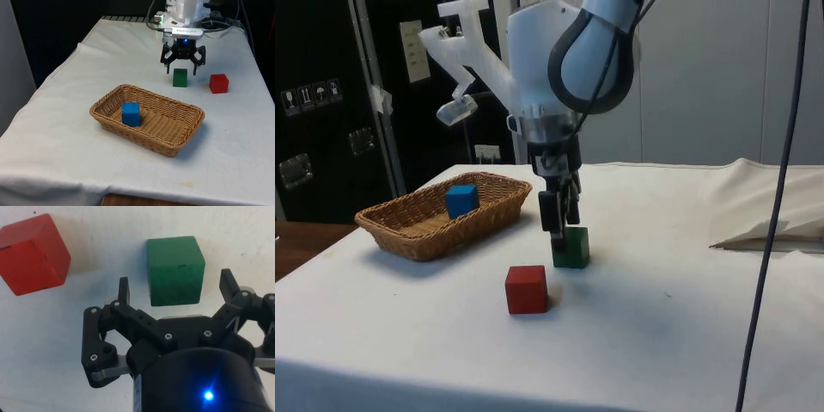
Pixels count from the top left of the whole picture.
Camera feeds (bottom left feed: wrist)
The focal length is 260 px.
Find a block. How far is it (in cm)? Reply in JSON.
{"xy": [175, 270], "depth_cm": 23.3}
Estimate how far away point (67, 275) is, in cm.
29.2
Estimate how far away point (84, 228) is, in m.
0.256
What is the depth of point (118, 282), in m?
0.301
